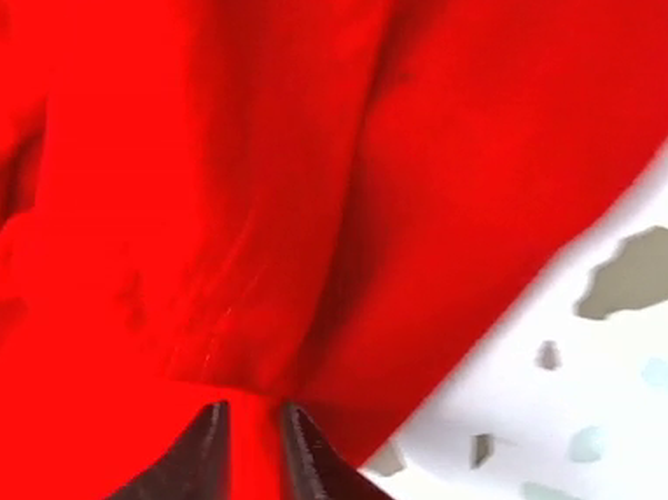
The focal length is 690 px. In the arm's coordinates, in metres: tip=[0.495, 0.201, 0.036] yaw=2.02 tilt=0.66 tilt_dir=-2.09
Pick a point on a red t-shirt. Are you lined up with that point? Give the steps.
Red t-shirt: at (123, 135)
Spot straight below the gripper: (277, 393)
Gap right in the image ≈ -0.035 m
Gap up in the image ≈ 0.058 m
Image right, in the arm's axes = (cos(yaw), sin(yaw)) = (cos(2.02), sin(2.02)) = (-0.434, 0.901)
Image up, in the arm's axes = (-sin(yaw), cos(yaw)) = (-0.901, -0.434)
Move = gap right × image right + gap up × image up = -0.035 × (-0.434, 0.901) + 0.058 × (-0.901, -0.434) = (-0.037, -0.057) m
Target = tip + move = (0.495, 0.201) + (-0.037, -0.057) = (0.458, 0.144) m
Distance to move = √((-0.037)² + (-0.057)²) = 0.068 m
Lined up (within 0.02 m)? 0.068 ≥ 0.02, so no
